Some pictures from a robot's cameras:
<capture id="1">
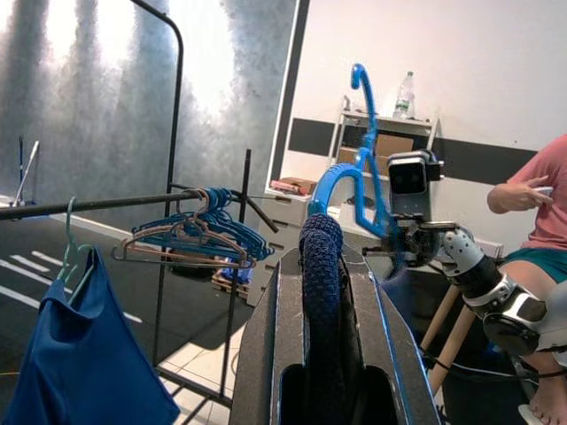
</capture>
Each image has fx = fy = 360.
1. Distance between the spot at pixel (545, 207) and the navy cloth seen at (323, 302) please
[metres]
~1.262 meters.
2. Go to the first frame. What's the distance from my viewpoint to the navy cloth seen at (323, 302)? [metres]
~0.078 meters.
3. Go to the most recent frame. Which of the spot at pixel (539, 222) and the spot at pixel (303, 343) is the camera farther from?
The spot at pixel (539, 222).
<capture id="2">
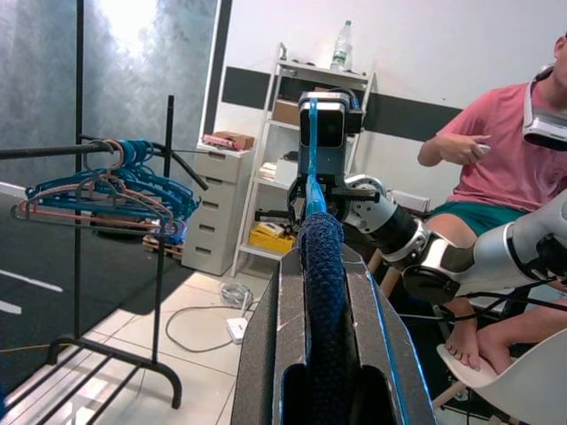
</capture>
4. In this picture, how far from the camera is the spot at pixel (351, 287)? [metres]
~0.080 meters.
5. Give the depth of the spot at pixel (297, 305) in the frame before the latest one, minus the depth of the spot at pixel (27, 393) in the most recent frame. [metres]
-0.926 meters.
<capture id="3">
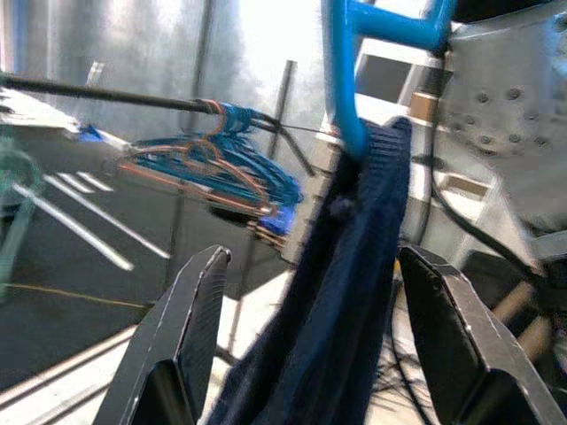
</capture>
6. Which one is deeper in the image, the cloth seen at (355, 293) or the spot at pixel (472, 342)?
The cloth seen at (355, 293).
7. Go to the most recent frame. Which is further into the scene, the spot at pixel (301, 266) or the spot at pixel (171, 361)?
The spot at pixel (301, 266).
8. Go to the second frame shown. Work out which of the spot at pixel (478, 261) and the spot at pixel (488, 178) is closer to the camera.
The spot at pixel (478, 261).
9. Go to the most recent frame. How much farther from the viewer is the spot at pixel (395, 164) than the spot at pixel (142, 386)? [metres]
~0.036 meters.
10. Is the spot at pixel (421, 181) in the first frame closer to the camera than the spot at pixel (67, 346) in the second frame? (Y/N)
Y.
